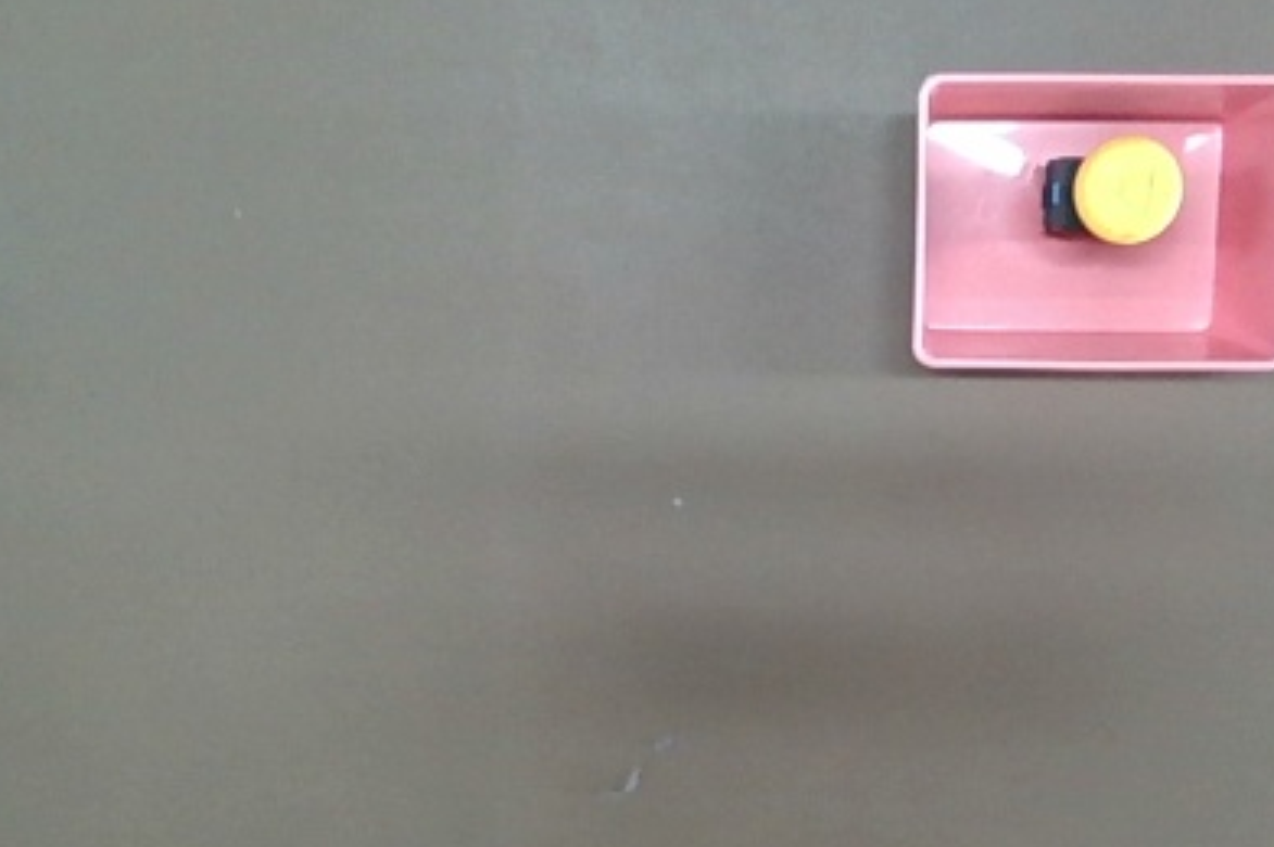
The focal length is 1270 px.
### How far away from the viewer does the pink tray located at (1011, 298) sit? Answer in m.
0.544 meters

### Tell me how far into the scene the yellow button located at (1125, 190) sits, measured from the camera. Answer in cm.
45.8 centimeters

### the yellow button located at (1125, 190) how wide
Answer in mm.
39 millimeters

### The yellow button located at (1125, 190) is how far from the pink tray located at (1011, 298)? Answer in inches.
3.7 inches

